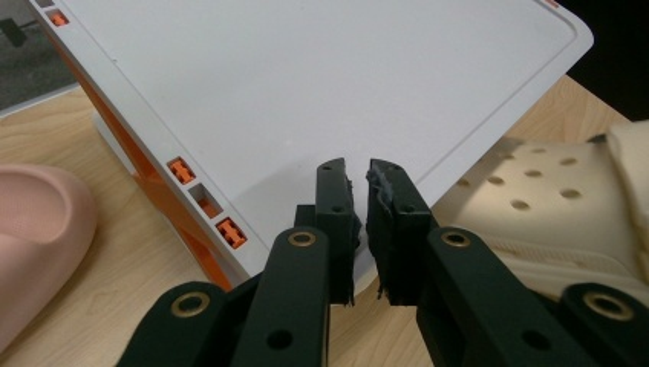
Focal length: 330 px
measured distance the spot at pixel (x=84, y=297) to the orange side clips at (x=233, y=233)	8.5 in
measured distance the spot at pixel (x=354, y=121) to the spot at pixel (x=250, y=129)	1.5 in
measured distance the spot at pixel (x=342, y=118) to the spot at pixel (x=66, y=78)	51.9 in
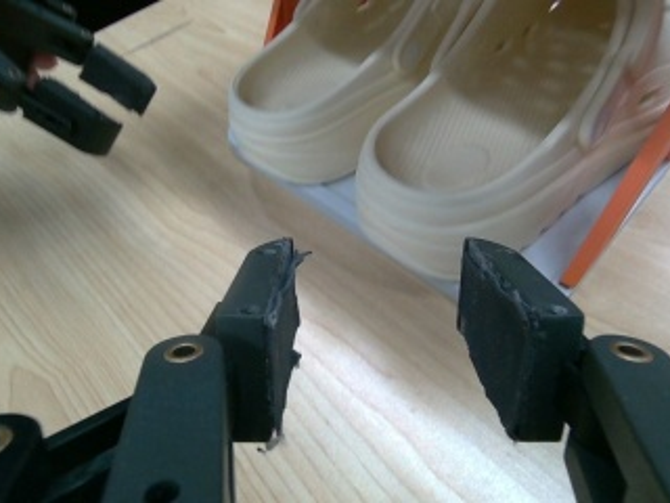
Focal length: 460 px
measured distance the orange post at (x=668, y=135) to the soft heel wall at (x=465, y=206)	3.3 in
measured distance the spot at pixel (x=153, y=395) to the spot at pixel (x=17, y=401)	8.6 in
measured distance the spot at pixel (x=597, y=166) to the spot at pixel (x=392, y=355)	5.4 in
